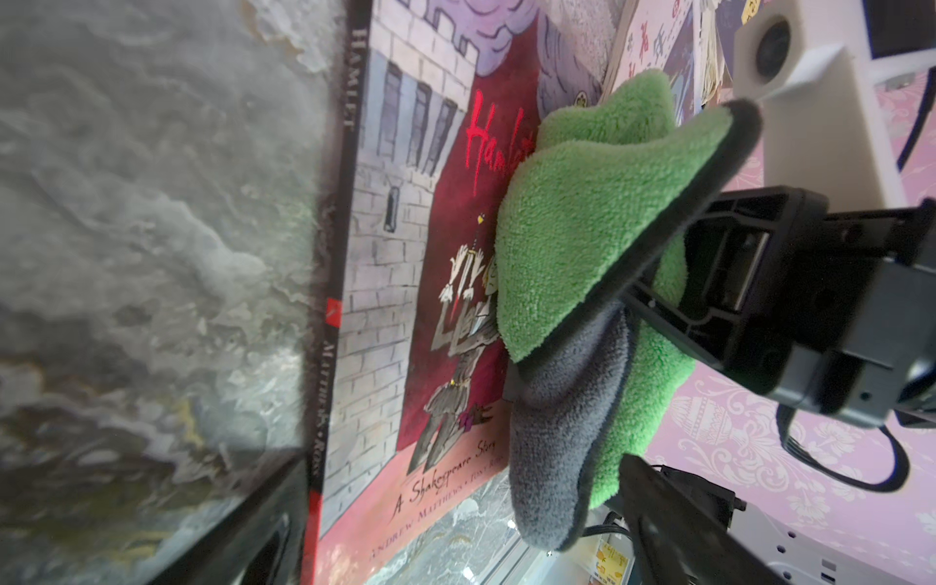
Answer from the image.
The title seen at x=494, y=143: how far in front of the fingers, along the direction the hand points (cm)? 7.3 centimeters.
For alignment with the title seen at x=494, y=143, is a rightward move of the end effector required? Yes.
For the title seen at x=494, y=143, give the up-or-down offset from the gripper's boresight in the wrist image. Answer in cm. Up 7.8 centimeters.
